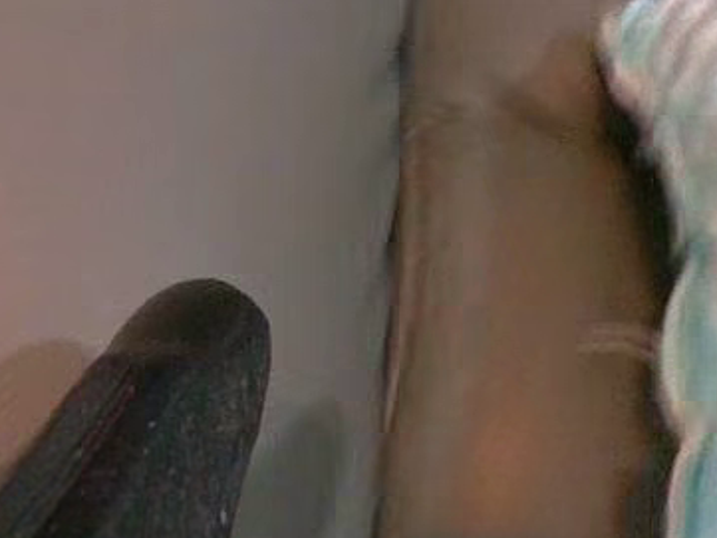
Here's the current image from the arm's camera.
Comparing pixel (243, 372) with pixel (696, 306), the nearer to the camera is pixel (243, 372).
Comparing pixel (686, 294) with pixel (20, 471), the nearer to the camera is pixel (20, 471).
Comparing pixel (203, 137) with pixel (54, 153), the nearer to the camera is pixel (54, 153).
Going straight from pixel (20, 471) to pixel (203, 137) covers 11.7 cm.
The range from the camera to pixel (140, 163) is 16.4 cm.
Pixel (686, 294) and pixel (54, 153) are 15.4 cm apart.
